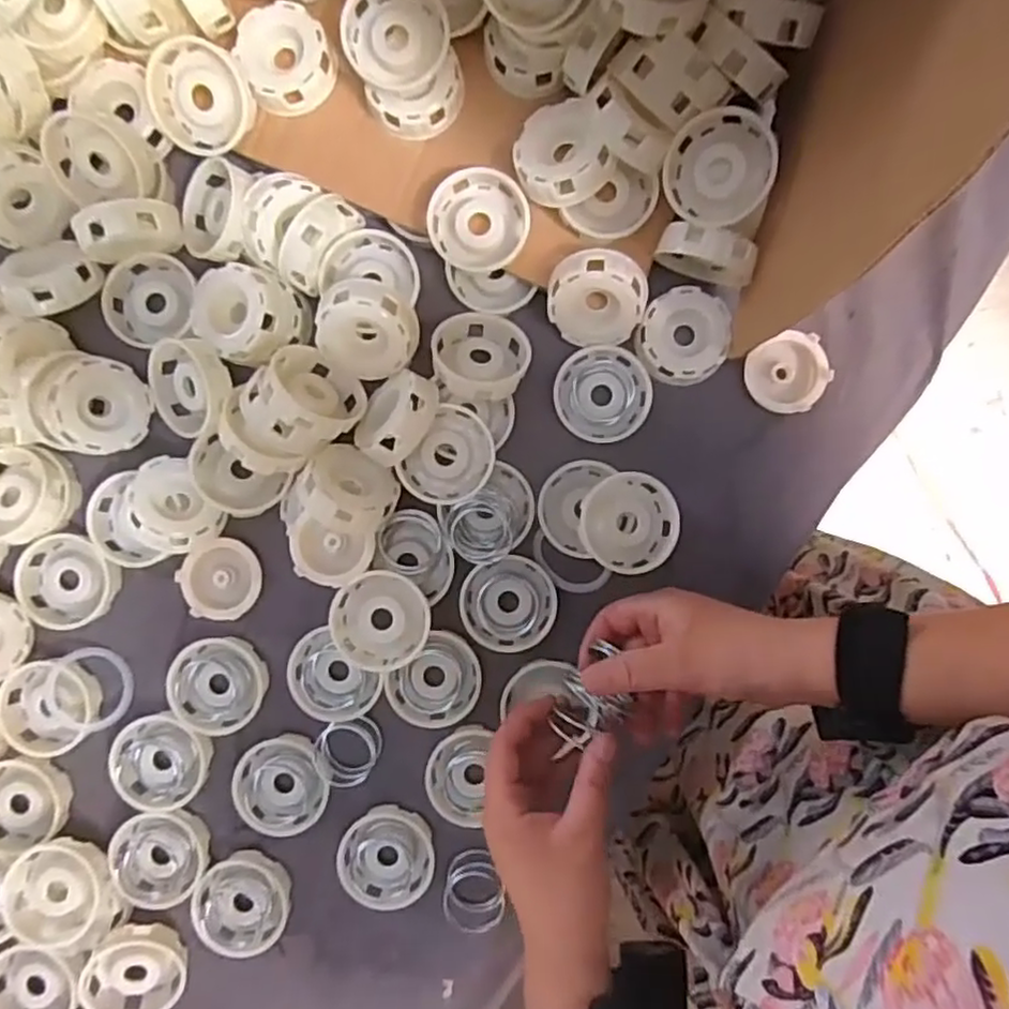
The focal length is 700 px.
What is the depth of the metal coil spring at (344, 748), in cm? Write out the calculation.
Opposite edges: (349, 720), (349, 788)
Actual size ~ 4.4 cm
Size in pixels = 788 - 720 = 68 px
Depth = focal length * actual size / size in pixels = 700 * 4.4 / 68 = 45.3 cm
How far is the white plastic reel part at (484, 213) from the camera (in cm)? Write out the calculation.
Opposite edges: (478, 166), (478, 273)
Actual size ~ 6.8 cm
Size in pixels = 273 - 166 = 107 px
Depth = focal length * actual size / size in pixels = 700 * 6.8 / 107 = 44.5 cm
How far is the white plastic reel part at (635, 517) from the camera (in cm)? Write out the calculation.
Opposite edges: (629, 471), (629, 575)
Actual size ~ 6.6 cm
Size in pixels = 575 - 471 = 104 px
Depth = focal length * actual size / size in pixels = 700 * 6.6 / 104 = 44.4 cm
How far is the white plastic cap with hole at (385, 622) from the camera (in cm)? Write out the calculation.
Opposite edges: (383, 570), (383, 674)
Actual size ~ 6.6 cm
Size in pixels = 674 - 570 = 104 px
Depth = focal length * actual size / size in pixels = 700 * 6.6 / 104 = 44.4 cm
